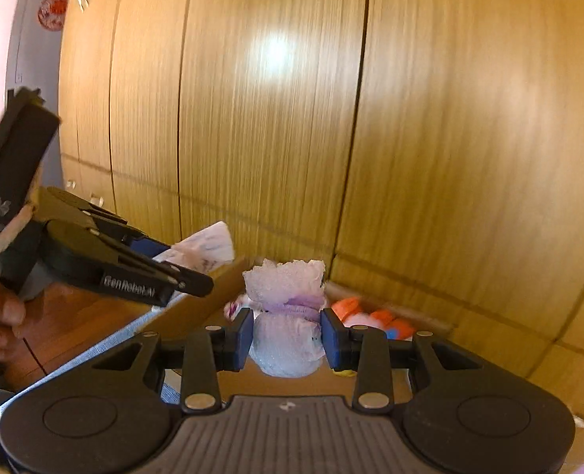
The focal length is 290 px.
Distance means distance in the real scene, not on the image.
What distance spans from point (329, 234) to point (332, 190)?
2.42 inches

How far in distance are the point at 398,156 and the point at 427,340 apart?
0.890 feet

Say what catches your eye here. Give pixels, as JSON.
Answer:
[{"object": "roll", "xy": [210, 241]}]

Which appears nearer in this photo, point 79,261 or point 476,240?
point 79,261

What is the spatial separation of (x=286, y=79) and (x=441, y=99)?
0.201 metres

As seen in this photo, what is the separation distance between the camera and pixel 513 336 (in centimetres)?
28.6

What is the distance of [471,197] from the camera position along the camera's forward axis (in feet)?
0.914

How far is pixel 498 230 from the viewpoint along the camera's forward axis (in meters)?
0.269

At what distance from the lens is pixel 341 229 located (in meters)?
0.387

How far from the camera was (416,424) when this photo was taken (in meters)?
0.044

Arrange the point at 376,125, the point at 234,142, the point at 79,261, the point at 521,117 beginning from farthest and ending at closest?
the point at 234,142, the point at 376,125, the point at 521,117, the point at 79,261

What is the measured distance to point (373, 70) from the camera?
0.943 ft

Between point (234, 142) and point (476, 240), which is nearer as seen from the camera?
point (476, 240)

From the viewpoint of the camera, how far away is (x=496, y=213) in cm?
26.5

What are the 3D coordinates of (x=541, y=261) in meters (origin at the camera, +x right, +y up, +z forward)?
(0.283, -0.025, 0.245)

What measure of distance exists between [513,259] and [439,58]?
23.6 centimetres

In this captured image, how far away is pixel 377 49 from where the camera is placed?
274 millimetres

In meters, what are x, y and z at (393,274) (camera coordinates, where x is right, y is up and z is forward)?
(0.132, -0.049, 0.366)
